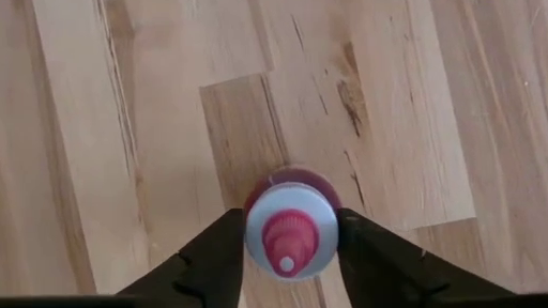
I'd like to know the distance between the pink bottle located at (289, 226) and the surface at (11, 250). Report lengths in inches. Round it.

8

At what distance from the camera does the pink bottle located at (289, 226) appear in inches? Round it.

4

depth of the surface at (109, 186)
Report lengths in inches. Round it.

8

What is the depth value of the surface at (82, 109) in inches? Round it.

8

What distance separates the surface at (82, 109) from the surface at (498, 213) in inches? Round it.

9

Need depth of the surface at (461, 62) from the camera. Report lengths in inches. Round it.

7

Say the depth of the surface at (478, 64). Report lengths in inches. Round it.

7

